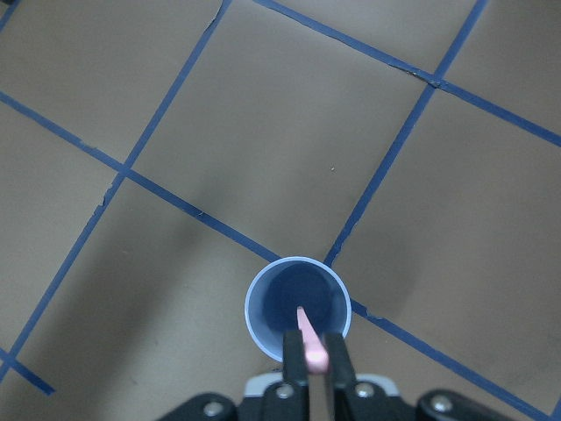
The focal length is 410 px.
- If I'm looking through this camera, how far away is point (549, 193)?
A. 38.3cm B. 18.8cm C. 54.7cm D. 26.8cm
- A
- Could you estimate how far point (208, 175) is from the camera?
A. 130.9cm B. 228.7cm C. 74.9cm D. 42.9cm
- D
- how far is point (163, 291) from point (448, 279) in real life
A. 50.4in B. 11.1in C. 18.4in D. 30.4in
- B
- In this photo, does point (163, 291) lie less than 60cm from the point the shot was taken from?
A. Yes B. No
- A
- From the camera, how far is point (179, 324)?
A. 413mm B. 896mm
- A
